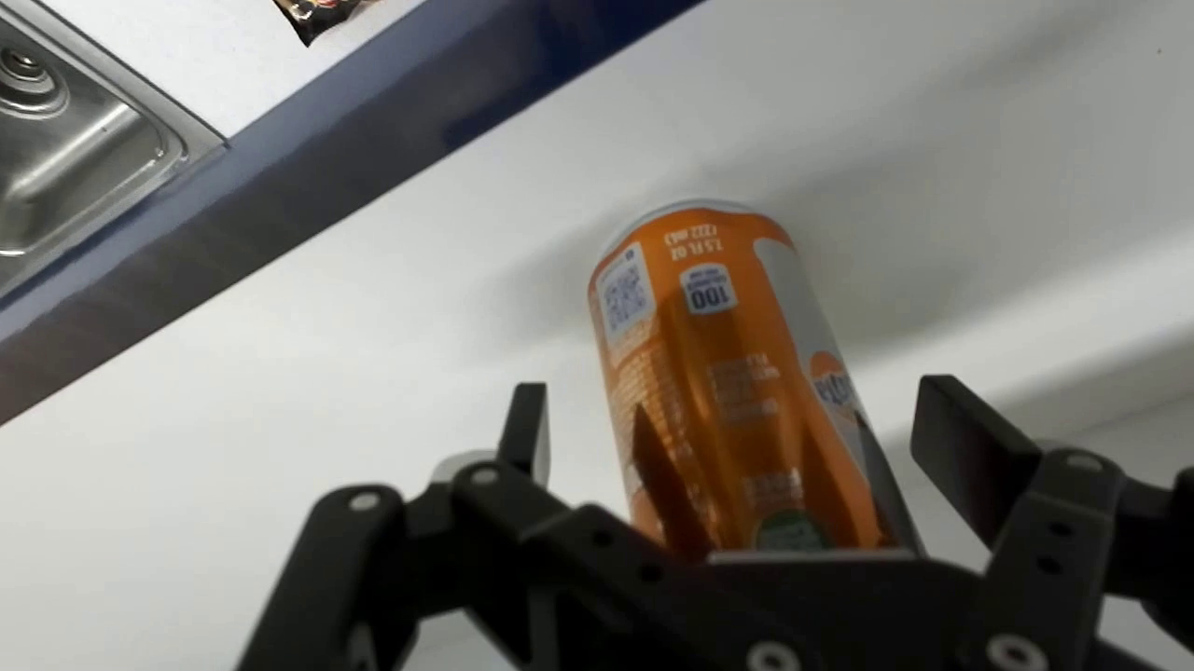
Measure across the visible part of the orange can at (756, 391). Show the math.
Actual span ≈ 5.4 cm
Edges: (617, 448), (838, 358)
Span in the image = √((838 - 617)² + (448 - 358)²) = 239 px
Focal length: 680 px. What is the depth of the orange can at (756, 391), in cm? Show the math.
Distance from the camera = focal length × actual span / span in the image = 680 × 5.4 / 239 = 15.4 cm
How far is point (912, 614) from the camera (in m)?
0.087
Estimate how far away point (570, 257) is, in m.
0.176
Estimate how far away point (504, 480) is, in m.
0.116
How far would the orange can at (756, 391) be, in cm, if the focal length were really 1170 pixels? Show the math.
Distance from the camera = focal length × actual span / span in the image = 1170 × 5.4 / 239 = 26.4 cm
